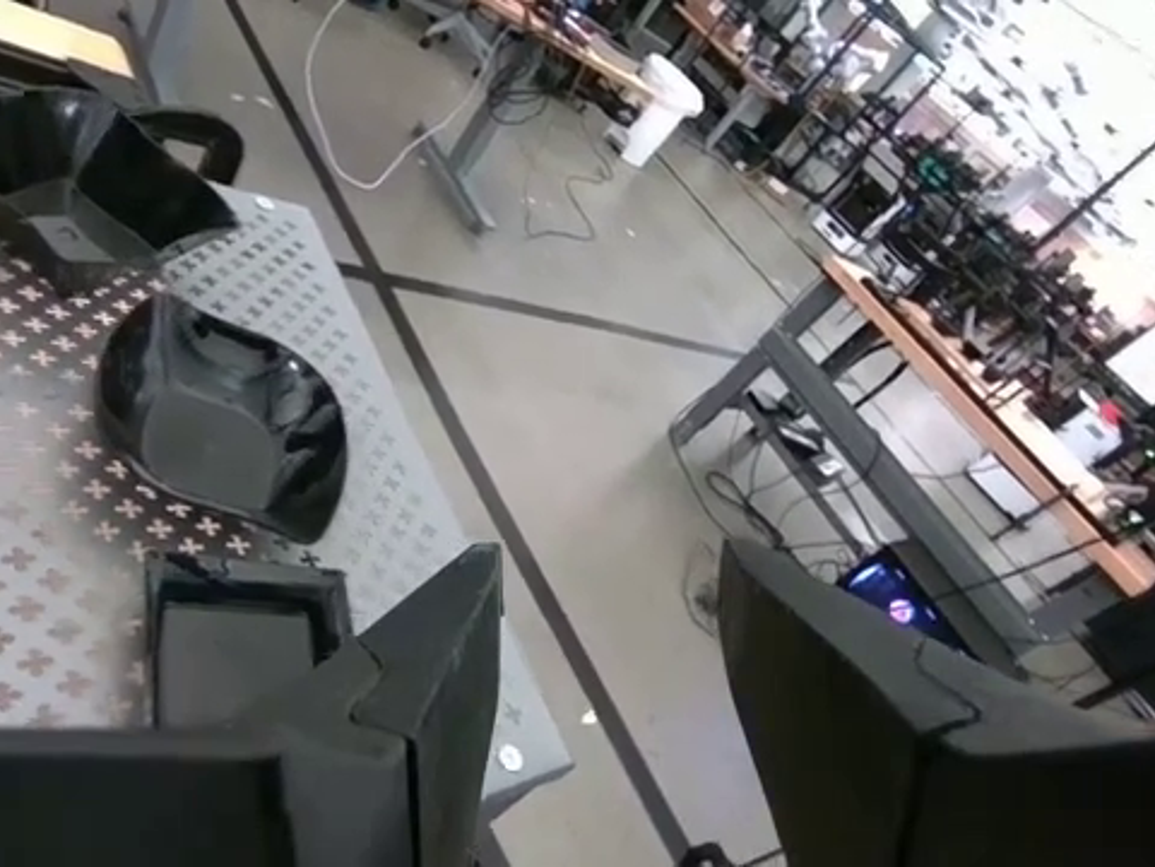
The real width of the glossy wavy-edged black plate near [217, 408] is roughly 87 mm.
